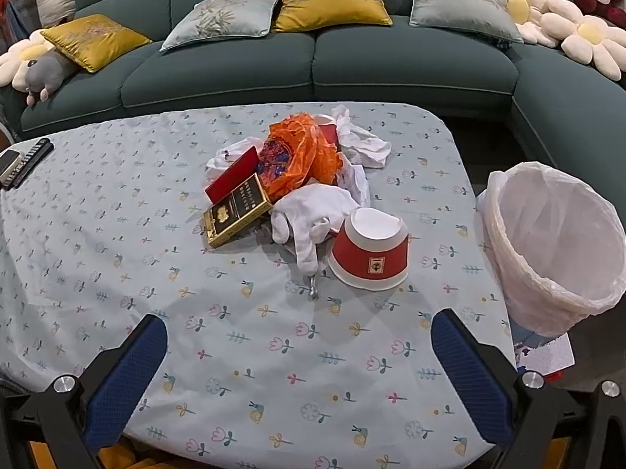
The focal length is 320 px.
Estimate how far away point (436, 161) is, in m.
0.459
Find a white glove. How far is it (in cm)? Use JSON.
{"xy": [316, 211], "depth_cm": 36.7}
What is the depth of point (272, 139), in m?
0.425
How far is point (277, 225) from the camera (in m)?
0.374
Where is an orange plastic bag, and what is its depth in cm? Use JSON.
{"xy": [296, 151], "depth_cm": 38.4}
